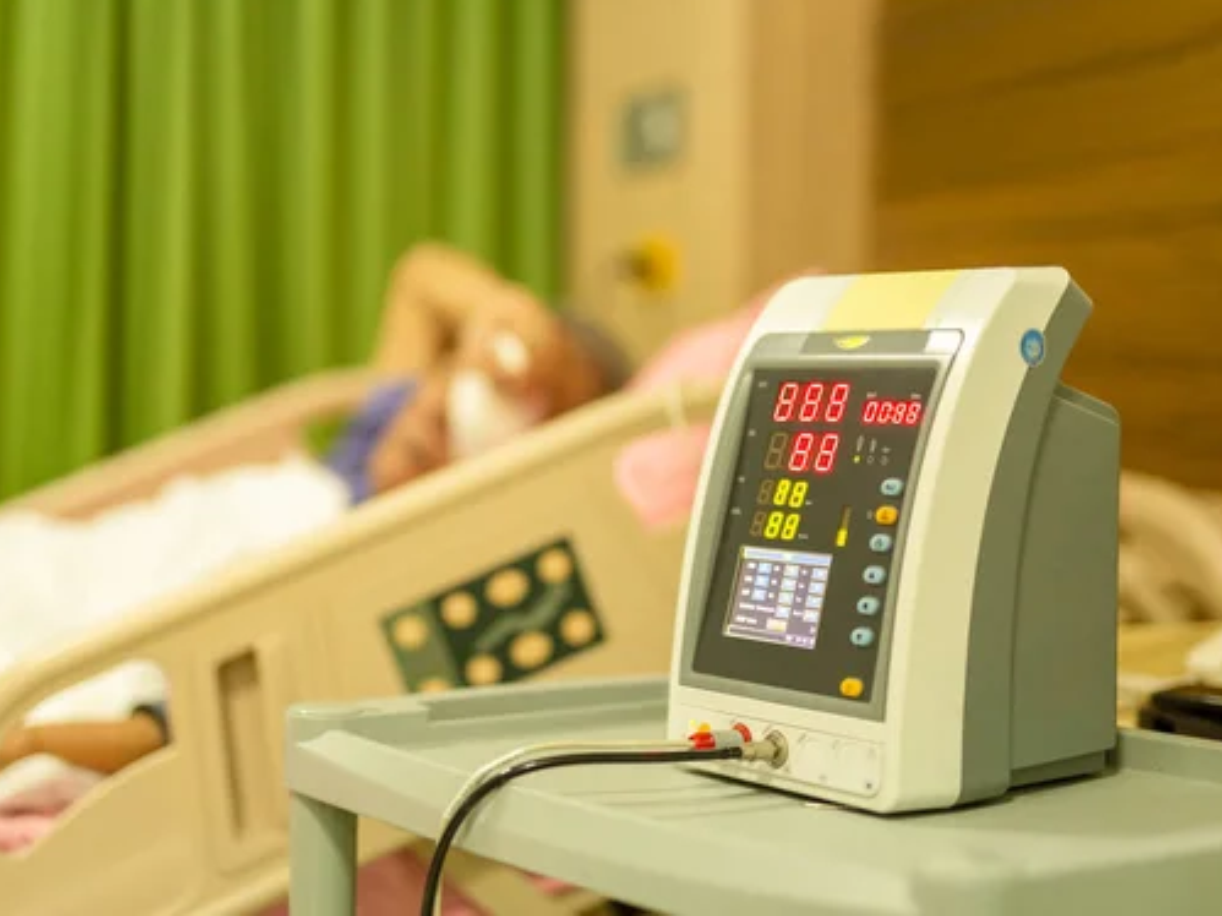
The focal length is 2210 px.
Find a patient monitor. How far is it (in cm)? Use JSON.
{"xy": [904, 547], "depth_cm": 103.2}
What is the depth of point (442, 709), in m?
1.176
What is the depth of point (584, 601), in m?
1.473
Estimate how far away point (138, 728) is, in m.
1.435
